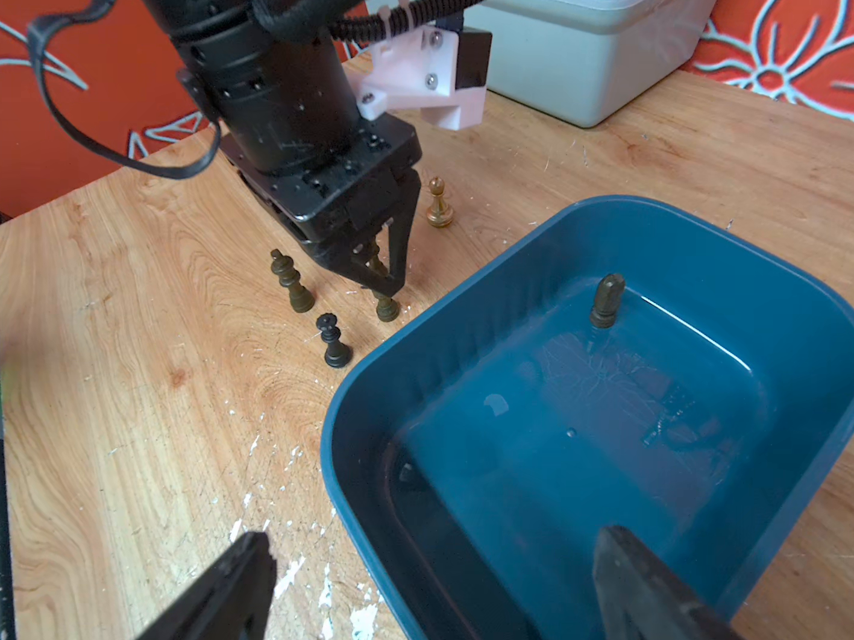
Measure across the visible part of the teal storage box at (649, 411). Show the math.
Actual size ≈ 24.7 cm
Endpoints: (389, 603), (823, 283)
Size in the image = √((823 - 389)² + (603 - 283)²) = 539 px
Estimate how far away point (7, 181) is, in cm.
50.0
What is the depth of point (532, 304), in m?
0.287
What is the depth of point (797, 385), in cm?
21.9
